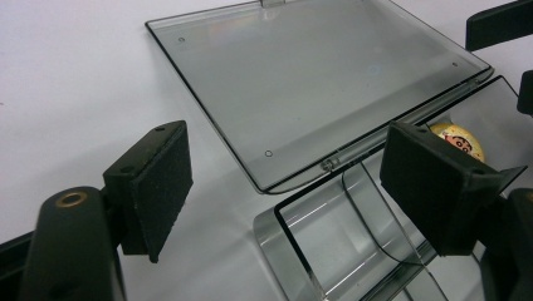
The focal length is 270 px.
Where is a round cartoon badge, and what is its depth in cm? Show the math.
Location: (450, 132)
Edge pixels: (436, 124), (482, 150)
Apparent size = √((482 − 436)² + (150 − 124)²) = 53 px
Actual size ≈ 3.5 cm
Distance = focal length × actual size ÷ apparent size = 270 × 3.5 ÷ 53 = 17.8 cm
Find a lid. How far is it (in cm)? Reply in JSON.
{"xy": [304, 70], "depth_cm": 18.6}
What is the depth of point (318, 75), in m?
0.19
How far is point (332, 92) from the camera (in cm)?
18.7
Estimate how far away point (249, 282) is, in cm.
13.1
